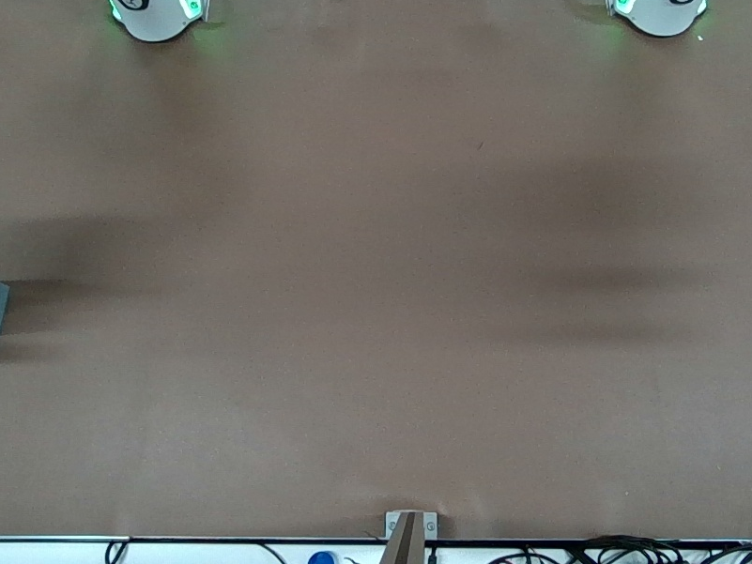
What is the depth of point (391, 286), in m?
1.10
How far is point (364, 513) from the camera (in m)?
0.97
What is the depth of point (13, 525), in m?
0.97
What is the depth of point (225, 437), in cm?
102.1
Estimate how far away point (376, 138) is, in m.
1.20
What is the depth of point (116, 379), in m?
1.06
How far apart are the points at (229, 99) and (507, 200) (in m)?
0.59
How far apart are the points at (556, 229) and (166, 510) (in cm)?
80.6
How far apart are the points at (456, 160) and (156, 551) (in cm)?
83.1
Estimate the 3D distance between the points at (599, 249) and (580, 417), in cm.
29.7
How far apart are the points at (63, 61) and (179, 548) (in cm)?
97.1
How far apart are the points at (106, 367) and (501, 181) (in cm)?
77.5
